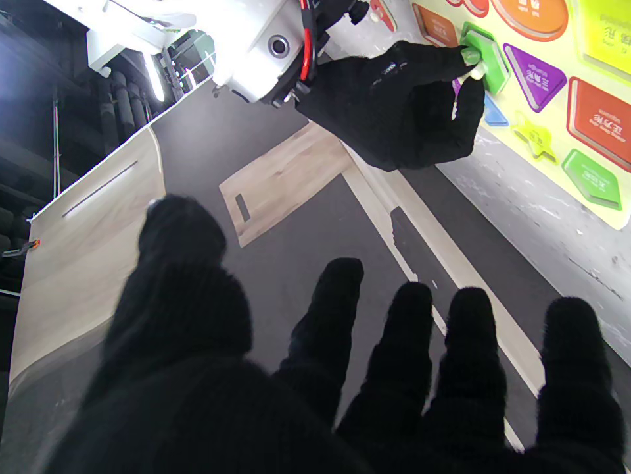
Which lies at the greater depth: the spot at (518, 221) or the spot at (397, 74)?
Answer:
The spot at (518, 221)
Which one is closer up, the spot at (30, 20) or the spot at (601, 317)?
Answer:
The spot at (601, 317)
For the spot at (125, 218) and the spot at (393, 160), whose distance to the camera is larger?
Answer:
The spot at (125, 218)
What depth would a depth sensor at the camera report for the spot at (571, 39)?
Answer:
Approximately 0.17 m
